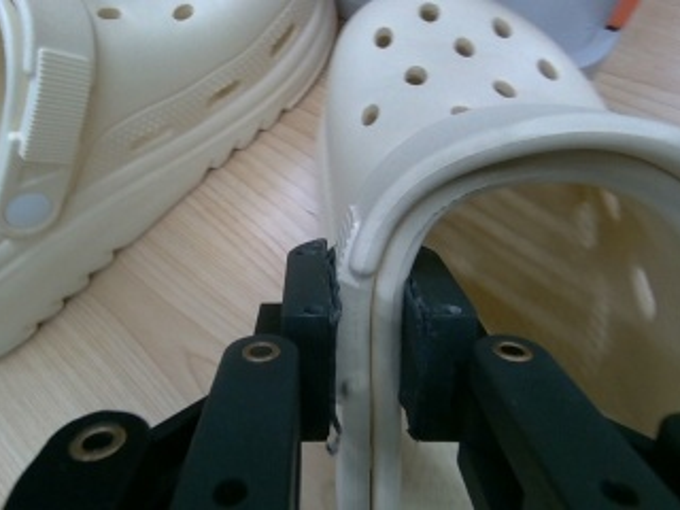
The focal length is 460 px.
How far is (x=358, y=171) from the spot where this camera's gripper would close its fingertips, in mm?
28

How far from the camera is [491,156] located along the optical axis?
0.081 m

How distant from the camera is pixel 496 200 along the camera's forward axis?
0.188 m

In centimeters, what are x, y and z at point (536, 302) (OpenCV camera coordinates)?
(7.4, 1.8, 17.7)

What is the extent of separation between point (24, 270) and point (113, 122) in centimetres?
7.1

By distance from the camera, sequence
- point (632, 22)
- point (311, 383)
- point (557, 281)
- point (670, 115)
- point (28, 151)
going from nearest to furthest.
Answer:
point (311, 383), point (28, 151), point (557, 281), point (670, 115), point (632, 22)

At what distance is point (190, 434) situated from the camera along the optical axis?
65mm

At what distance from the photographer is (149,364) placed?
193 millimetres

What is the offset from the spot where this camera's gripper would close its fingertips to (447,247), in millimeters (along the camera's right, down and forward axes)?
(39, -9, 78)

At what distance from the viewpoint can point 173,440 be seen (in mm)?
62

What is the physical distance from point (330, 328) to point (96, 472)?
38 mm

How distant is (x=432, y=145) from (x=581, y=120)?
25 millimetres

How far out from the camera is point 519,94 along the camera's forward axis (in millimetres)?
125

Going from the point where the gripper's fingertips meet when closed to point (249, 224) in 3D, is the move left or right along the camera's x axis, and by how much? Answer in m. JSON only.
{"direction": "left", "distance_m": 0.046}

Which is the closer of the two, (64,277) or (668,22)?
(64,277)

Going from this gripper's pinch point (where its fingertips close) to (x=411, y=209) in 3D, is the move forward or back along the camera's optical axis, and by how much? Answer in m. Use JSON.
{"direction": "back", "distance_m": 0.026}

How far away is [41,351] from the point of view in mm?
202

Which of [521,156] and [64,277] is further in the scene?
[64,277]

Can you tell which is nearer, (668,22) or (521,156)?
(521,156)

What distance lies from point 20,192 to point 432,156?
14.9 cm

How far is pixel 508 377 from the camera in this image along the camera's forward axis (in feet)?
0.213

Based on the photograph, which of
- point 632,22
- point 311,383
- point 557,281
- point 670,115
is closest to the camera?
point 311,383

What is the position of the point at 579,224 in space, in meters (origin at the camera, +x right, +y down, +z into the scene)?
(0.089, -0.012, 0.176)

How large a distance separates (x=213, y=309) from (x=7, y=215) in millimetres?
84

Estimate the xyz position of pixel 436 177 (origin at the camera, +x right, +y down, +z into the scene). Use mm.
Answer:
(17, -14, 83)

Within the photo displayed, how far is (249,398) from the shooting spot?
0.060m

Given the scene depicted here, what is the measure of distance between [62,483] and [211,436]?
1.7 centimetres
